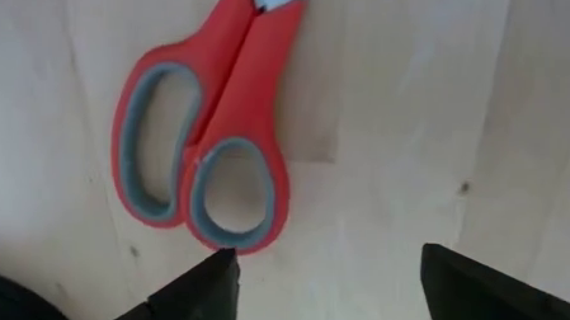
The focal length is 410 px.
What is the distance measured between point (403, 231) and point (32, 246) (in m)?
0.162

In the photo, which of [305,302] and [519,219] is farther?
[305,302]

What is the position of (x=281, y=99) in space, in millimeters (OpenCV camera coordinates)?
(-1, -20, 137)

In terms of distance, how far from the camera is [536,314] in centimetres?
6.5

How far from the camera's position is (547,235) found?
0.459 feet

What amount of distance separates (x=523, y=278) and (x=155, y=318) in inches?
5.44

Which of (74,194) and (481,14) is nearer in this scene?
(481,14)

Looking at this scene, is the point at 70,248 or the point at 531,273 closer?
the point at 531,273

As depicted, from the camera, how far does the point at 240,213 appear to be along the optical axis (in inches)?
6.11

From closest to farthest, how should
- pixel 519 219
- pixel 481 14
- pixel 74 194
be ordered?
pixel 481 14, pixel 519 219, pixel 74 194

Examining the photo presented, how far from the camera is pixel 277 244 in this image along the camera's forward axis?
160mm

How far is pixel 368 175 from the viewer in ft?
0.468

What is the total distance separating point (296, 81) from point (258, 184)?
0.039 m

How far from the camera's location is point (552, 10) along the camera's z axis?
114 millimetres

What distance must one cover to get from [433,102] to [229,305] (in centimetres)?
8.7

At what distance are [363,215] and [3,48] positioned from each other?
14.1 centimetres

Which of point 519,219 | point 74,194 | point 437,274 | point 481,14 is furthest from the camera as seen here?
point 74,194

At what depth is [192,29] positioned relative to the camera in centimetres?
13.3

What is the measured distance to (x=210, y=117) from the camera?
134 millimetres

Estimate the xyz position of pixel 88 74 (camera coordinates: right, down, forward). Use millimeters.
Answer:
(-69, -30, 146)

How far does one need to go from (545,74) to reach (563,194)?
4.2cm

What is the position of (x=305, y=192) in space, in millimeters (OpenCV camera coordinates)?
(7, 12, 149)

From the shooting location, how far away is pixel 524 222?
0.139 metres
